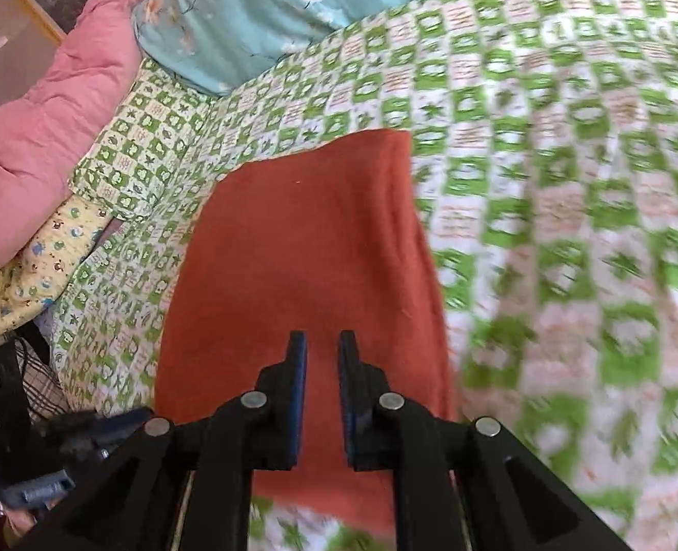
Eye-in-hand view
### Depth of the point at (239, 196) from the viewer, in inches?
12.6 in

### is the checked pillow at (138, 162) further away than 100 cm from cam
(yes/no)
No

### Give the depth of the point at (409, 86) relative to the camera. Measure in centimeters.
30.7 cm

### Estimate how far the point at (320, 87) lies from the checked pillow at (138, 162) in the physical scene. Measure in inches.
16.5 in

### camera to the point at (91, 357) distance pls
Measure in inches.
15.9 in

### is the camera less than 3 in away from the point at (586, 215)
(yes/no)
No

